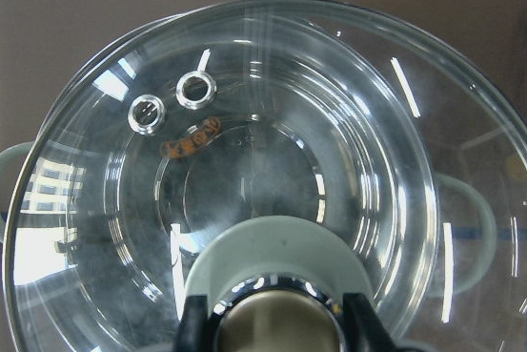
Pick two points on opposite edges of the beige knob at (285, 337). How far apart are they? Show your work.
True size ≈ 3.6 cm
Edge pixels: (217, 337), (339, 337)
Apparent size = 339 - 217 = 122 px
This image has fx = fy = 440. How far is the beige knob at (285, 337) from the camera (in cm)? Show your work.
Distance from the camera = focal length · true size / apparent size = 440 · 3.6 / 122 = 13.0 cm
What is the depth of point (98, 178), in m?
0.22
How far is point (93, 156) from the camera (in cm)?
21.7
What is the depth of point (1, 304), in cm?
40.6
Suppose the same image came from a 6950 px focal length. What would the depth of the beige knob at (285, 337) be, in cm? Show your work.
Distance from the camera = focal length · true size / apparent size = 6950 · 3.6 / 122 = 205.1 cm
